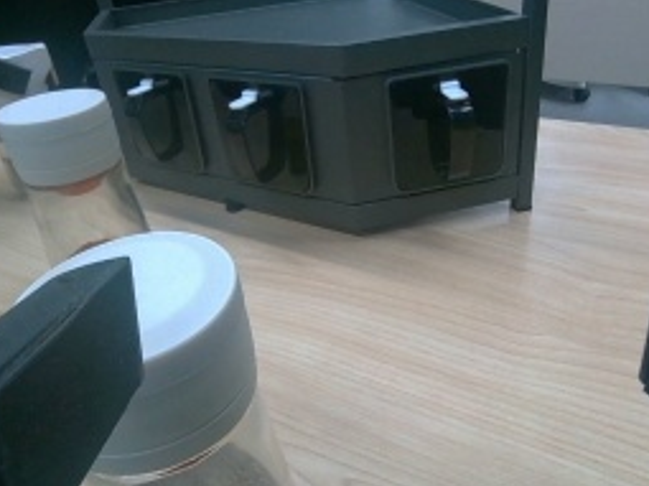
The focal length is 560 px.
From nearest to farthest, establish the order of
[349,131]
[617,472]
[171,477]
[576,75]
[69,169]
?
[171,477] → [617,472] → [69,169] → [349,131] → [576,75]

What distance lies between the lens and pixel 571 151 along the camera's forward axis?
0.55 metres

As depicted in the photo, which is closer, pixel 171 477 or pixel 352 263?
pixel 171 477

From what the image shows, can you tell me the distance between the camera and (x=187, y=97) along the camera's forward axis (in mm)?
480

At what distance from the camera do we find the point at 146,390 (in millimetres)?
134

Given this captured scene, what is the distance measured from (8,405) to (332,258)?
37.8 cm

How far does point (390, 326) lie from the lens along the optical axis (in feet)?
1.18

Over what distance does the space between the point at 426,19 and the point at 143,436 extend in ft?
1.59

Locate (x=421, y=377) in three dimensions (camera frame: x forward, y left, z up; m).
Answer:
(0.318, -0.056, -0.078)

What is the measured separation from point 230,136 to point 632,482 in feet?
1.21

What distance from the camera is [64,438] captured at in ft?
0.23

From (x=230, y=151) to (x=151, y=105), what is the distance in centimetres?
8.5

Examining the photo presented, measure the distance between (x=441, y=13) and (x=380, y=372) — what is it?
0.37 metres

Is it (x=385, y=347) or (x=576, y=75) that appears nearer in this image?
(x=385, y=347)

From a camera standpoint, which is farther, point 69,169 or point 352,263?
point 352,263

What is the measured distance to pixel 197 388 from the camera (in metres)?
0.14

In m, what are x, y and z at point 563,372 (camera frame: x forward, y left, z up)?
(0.309, -0.136, -0.074)

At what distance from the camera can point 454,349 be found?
0.34 m

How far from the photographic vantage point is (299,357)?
0.34 metres

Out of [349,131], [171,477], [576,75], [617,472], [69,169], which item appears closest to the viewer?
[171,477]

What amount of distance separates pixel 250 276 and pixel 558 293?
0.22 meters

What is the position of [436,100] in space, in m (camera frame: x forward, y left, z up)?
(0.396, -0.081, 0.103)

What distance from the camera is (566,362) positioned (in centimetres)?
31.5
